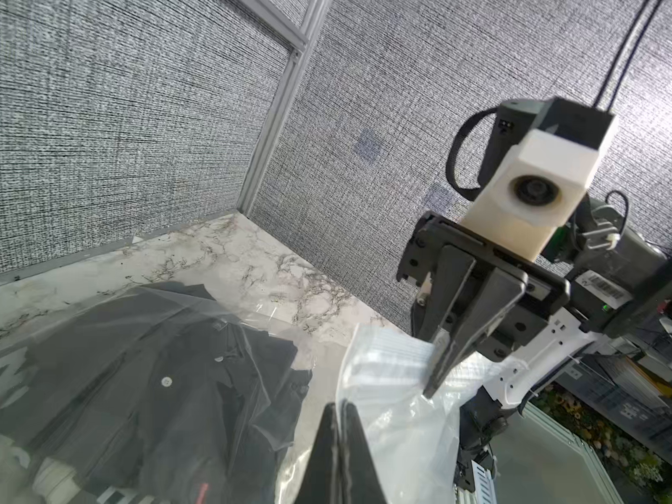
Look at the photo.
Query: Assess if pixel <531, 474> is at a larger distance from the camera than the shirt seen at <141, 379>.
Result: Yes.
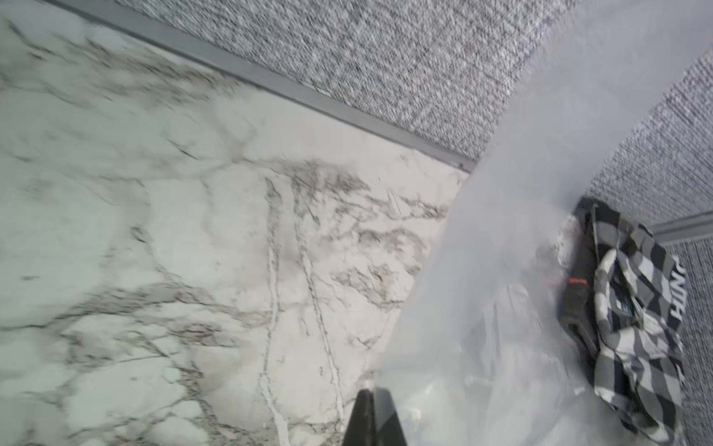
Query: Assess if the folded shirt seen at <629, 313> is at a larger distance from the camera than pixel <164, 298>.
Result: Yes.
